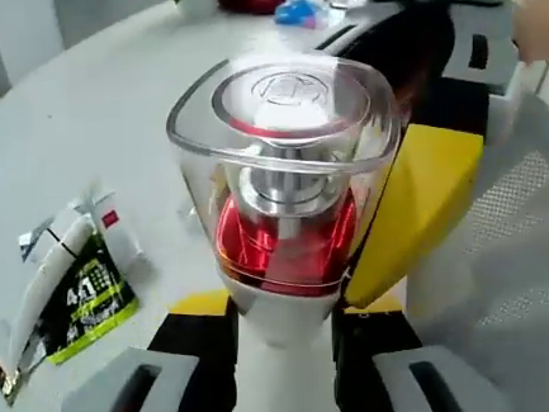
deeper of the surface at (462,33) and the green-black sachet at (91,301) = The green-black sachet at (91,301).
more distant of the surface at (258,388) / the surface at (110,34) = The surface at (110,34).
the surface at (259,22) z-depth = 66.1 centimeters.
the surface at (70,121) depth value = 35.3 centimeters.
